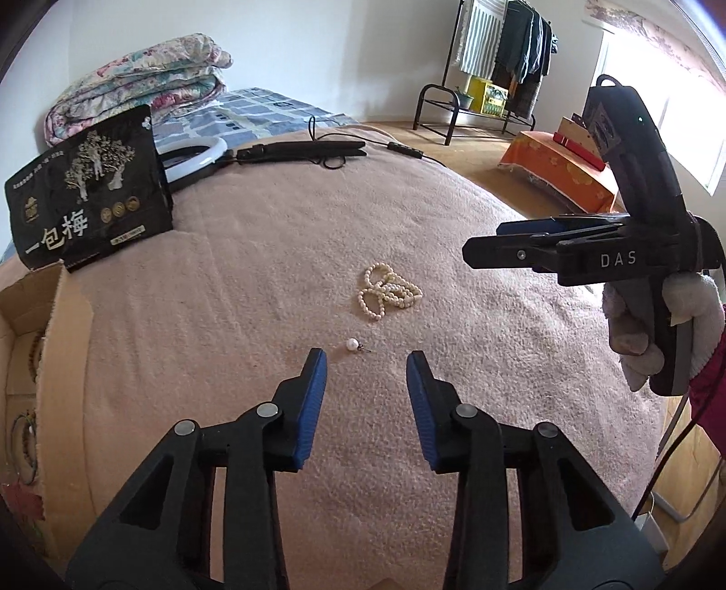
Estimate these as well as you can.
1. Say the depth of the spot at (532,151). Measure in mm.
1246
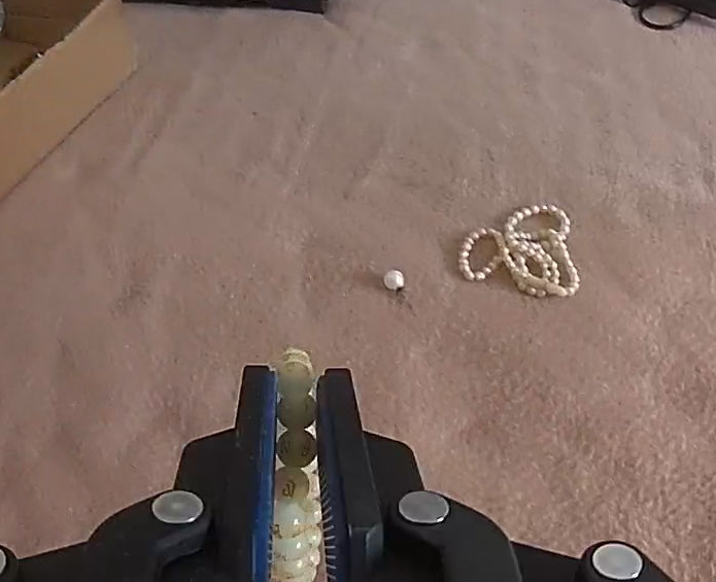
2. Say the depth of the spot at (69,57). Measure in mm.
325
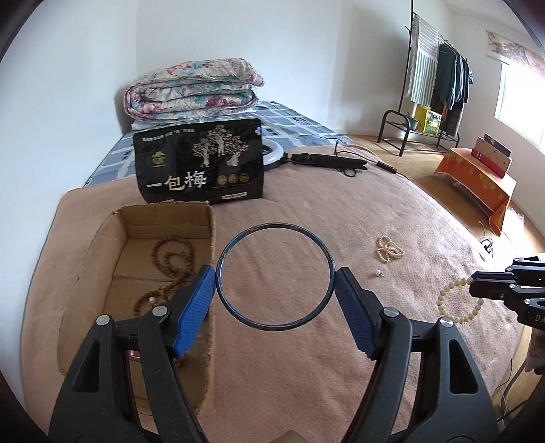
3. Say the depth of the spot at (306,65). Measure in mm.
1392
